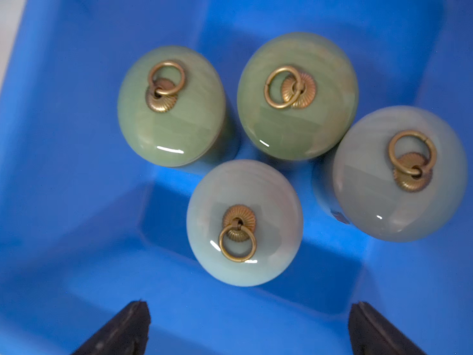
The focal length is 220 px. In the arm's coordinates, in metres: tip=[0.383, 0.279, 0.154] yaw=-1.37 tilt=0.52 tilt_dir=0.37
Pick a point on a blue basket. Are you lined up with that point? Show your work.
Blue basket: pixel (73, 242)
Where the gripper would land: (262, 277)
Error right in the image ≈ -0.157 m
Error up in the image ≈ 0.015 m
Image right, in the arm's axes = (cos(yaw), sin(yaw)) = (cos(-1.37), sin(-1.37)) = (0.199, -0.980)
Image up, in the arm's axes = (-sin(yaw), cos(yaw)) = (0.980, 0.199)
Move = error right · image right + error up · image up = -0.157 · (0.199, -0.980) + 0.015 · (0.980, 0.199) = (-0.017, 0.157) m
New position = tip + move = (0.383, 0.279) + (-0.017, 0.157) = (0.366, 0.436) m
Length of the move = √((-0.017)² + 0.157²) = 0.158 m
Lined up (within 0.02 m)? 0.158 ≥ 0.02, so no
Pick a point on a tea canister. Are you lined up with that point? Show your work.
Tea canister: pixel (298, 81)
Where the gripper would land: (262, 277)
Error right in the image ≈ 0.022 m
Error up in the image ≈ 0.117 m
Image right, in the arm's axes = (cos(yaw), sin(yaw)) = (cos(-1.37), sin(-1.37)) = (0.199, -0.980)
Image up, in the arm's axes = (-sin(yaw), cos(yaw)) = (0.980, 0.199)
Move = error right · image right + error up · image up = 0.022 · (0.199, -0.980) + 0.117 · (0.980, 0.199) = (0.119, 0.002) m
New position = tip + move = (0.383, 0.279) + (0.119, 0.002) = (0.502, 0.281) m
Length of the move = √(0.119² + 0.002²) = 0.119 m
Lined up (within 0.02 m)? 0.119 ≥ 0.02, so no
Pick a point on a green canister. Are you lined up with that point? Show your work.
Green canister: pixel (174, 113)
Where the gripper would land: (262, 277)
Error right in the image ≈ -0.061 m
Error up in the image ≈ 0.103 m
Image right, in the arm's axes = (cos(yaw), sin(yaw)) = (cos(-1.37), sin(-1.37)) = (0.199, -0.980)
Image up, in the arm's axes = (-sin(yaw), cos(yaw)) = (0.980, 0.199)
Move = error right · image right + error up · image up = -0.061 · (0.199, -0.980) + 0.103 · (0.980, 0.199) = (0.089, 0.080) m
New position = tip + move = (0.383, 0.279) + (0.089, 0.080) = (0.472, 0.359) m
Length of the move = √(0.089² + 0.080²) = 0.120 m
Lined up (within 0.02 m)? 0.120 ≥ 0.02, so no
